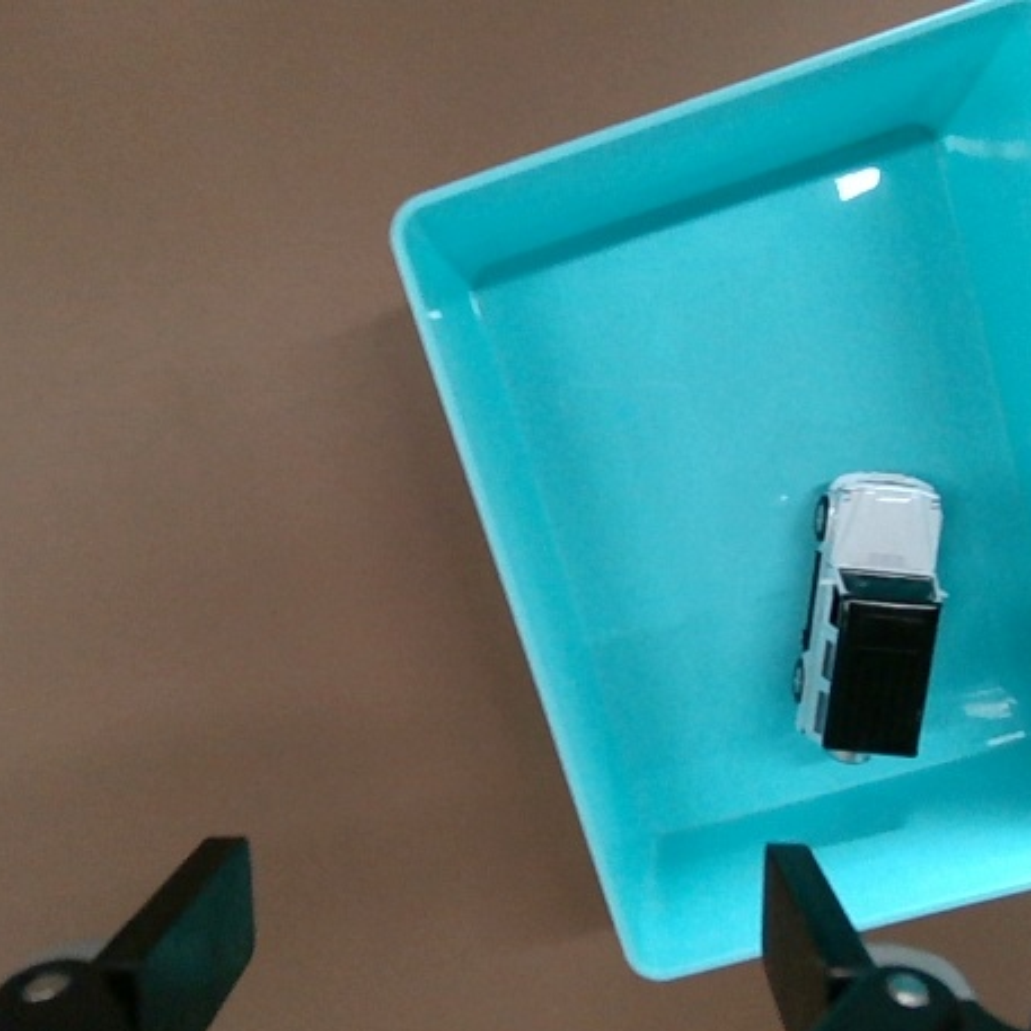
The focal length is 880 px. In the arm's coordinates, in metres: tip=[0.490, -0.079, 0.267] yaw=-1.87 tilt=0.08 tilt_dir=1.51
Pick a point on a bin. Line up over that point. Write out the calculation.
Bin: at (526, 612)
Spot straight below the gripper: (588, 591)
Gap right in the picture ≈ -0.019 m
Gap up in the picture ≈ 0.009 m, after correcting for the viewing angle (in raw pixels, the point is below the landing spot)
Picture right, in the arm's axes = (cos(yaw), sin(yaw)) = (cos(-1.87), sin(-1.87)) = (-0.295, -0.956)
Picture up, in the arm's axes = (-sin(yaw), cos(yaw)) = (0.956, -0.295)
Move = gap right × picture right + gap up × picture up = -0.019 × (-0.295, -0.956) + 0.009 × (0.956, -0.295) = (0.014, 0.016) m
Goal = tip + move = (0.490, -0.079) + (0.014, 0.016) = (0.504, -0.063) m
Distance to move = √(0.014² + 0.016²) = 0.021 m
Lined up to begin with (within 0.02 m)? 0.021 ≥ 0.02, so no
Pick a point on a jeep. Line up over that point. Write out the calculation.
Jeep: at (874, 617)
Spot straight below the gripper: (588, 591)
Gap right in the picture ≈ 0.126 m
Gap up in the picture ≈ -0.002 m
Picture right, in the arm's axes = (cos(yaw), sin(yaw)) = (cos(-1.87), sin(-1.87)) = (-0.295, -0.956)
Picture up, in the arm's axes = (-sin(yaw), cos(yaw)) = (0.956, -0.295)
Move = gap right × picture right + gap up × picture up = 0.126 × (-0.295, -0.956) + (-0.002) × (0.956, -0.295) = (-0.039, -0.120) m
Goal = tip + move = (0.490, -0.079) + (-0.039, -0.120) = (0.451, -0.199) m
Distance to move = √((-0.039)² + (-0.120)²) = 0.126 m
Lined up to begin with (within 0.02 m)? 0.126 ≥ 0.02, so no
